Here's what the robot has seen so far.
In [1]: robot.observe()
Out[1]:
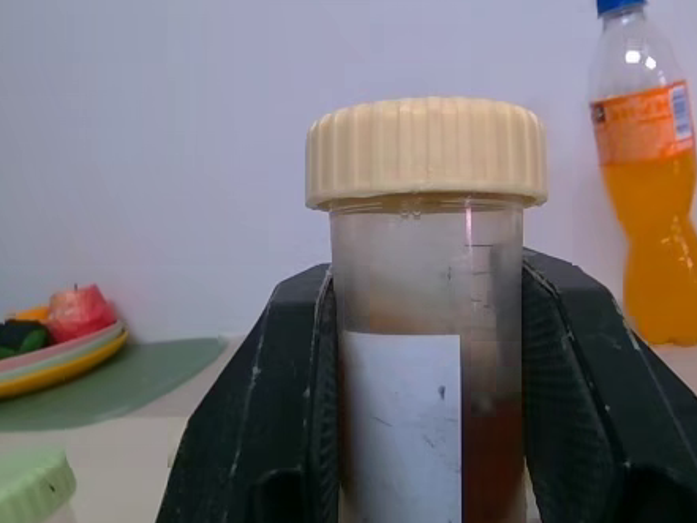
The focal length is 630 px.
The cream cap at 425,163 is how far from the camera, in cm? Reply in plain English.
Estimated at 7.4 cm.
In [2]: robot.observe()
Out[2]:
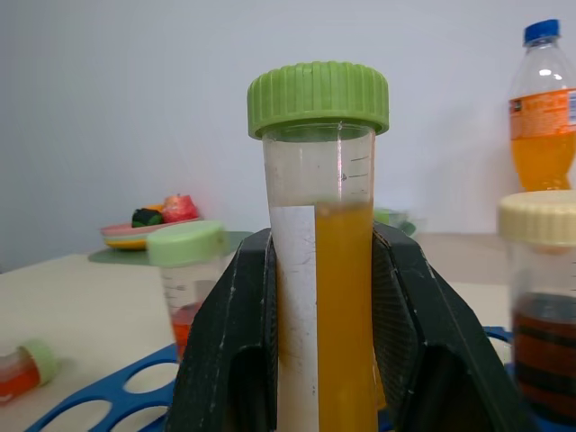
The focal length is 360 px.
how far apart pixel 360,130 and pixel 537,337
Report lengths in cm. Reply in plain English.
Estimated: 11.2 cm.
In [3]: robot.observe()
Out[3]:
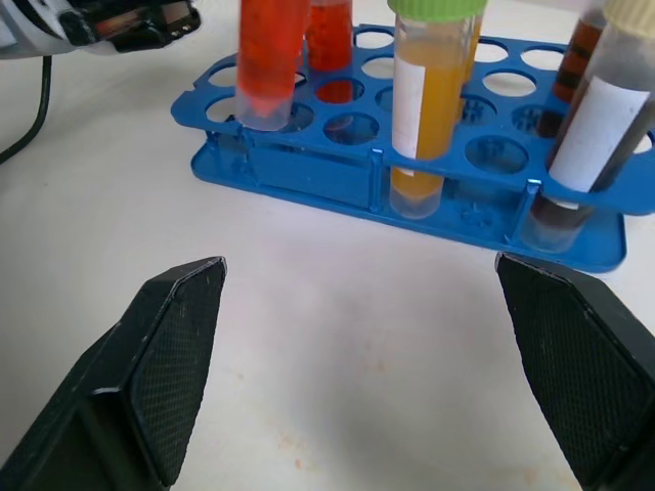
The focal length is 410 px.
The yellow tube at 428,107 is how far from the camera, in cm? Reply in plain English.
Roughly 16.4 cm.
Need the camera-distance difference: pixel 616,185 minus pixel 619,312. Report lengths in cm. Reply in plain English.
Roughly 10.0 cm farther from the camera.
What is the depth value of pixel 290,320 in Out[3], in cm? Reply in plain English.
Depth: 18.8 cm.
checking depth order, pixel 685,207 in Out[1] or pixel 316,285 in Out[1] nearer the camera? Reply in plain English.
Should be pixel 316,285 in Out[1].
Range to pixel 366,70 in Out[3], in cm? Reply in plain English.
Around 25.1 cm.
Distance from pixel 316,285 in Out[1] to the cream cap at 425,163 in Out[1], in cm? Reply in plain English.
My estimate is 2.3 cm.
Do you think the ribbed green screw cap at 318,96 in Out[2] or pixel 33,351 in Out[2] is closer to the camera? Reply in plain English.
The ribbed green screw cap at 318,96 in Out[2].
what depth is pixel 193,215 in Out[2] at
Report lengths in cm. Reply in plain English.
74.6 cm.
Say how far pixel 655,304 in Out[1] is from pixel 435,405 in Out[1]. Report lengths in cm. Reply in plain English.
I'd say 40.0 cm.
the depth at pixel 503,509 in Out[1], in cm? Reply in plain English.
Looks like 8.1 cm.
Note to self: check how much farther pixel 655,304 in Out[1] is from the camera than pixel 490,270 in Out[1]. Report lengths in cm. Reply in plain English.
34.4 cm, approximately.
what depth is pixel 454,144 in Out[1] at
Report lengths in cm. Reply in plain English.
The camera is 7.5 cm from pixel 454,144 in Out[1].
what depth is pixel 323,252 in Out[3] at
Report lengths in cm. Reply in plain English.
That's 21.4 cm.
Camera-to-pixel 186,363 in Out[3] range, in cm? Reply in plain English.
I'd estimate 7.4 cm.
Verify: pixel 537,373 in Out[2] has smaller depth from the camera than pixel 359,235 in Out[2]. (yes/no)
No
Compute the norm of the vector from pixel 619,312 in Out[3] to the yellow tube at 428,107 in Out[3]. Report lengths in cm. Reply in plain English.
Somewhere around 11.8 cm.
